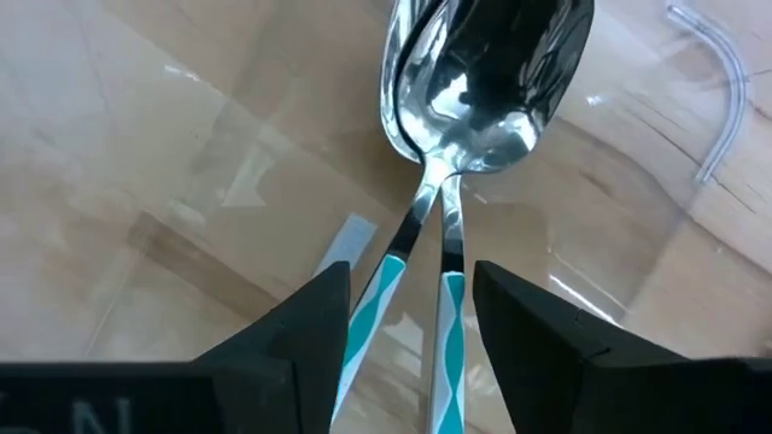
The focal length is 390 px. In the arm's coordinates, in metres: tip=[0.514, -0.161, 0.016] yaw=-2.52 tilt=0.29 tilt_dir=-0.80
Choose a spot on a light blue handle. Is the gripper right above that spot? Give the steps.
Light blue handle: pixel (451, 355)
Where the gripper would land: (420, 273)
Gap right in the picture ≈ 0.007 m
Gap up in the picture ≈ -0.016 m
Picture right, in the arm's axes = (cos(yaw), sin(yaw)) = (cos(-2.52), sin(-2.52)) = (-0.813, -0.582)
Picture up, in the arm's axes = (-sin(yaw), cos(yaw)) = (0.582, -0.813)
Move = gap right * picture right + gap up * picture up = 0.007 * (-0.813, -0.582) + (-0.016) * (0.582, -0.813) = (-0.015, 0.009) m
Target = tip + move = (0.514, -0.161) + (-0.015, 0.009) = (0.499, -0.152) m
Distance to move = sqrt((-0.015)^2 + 0.009^2) = 0.017 m
Lined up (within 0.02 m)? 0.017 < 0.02, so yes
